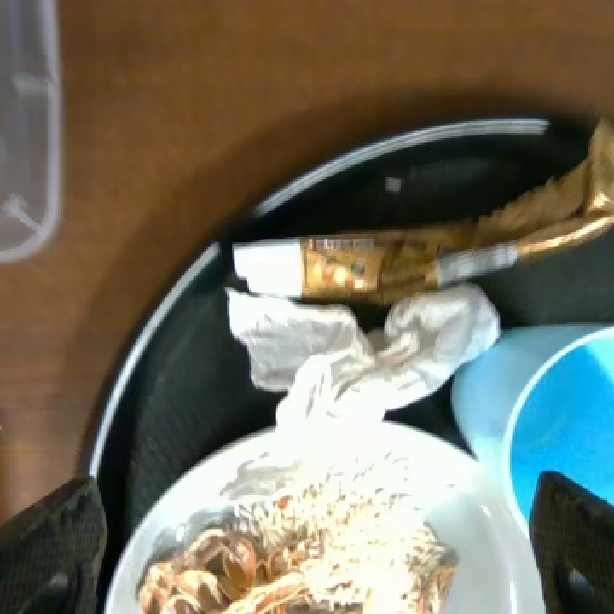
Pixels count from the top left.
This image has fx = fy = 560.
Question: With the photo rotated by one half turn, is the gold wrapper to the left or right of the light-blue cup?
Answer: Right

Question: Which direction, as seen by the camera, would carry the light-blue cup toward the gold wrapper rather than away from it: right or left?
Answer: Left

